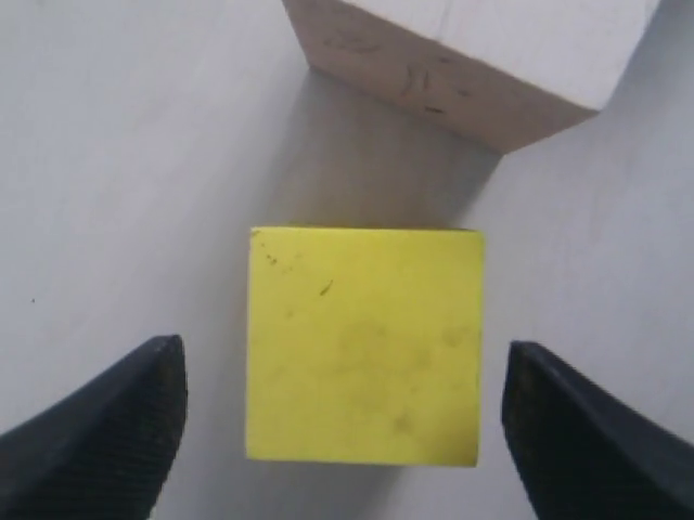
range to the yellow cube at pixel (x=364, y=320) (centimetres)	13.5
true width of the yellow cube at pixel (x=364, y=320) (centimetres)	5.8
